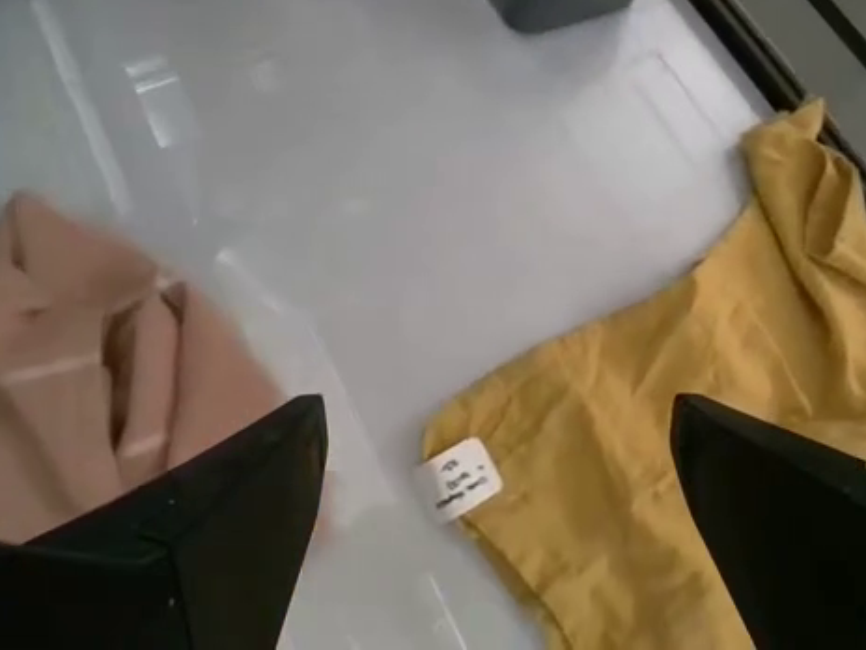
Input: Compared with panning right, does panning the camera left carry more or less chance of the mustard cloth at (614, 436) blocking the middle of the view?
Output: Less.
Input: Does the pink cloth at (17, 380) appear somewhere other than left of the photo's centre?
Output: No.
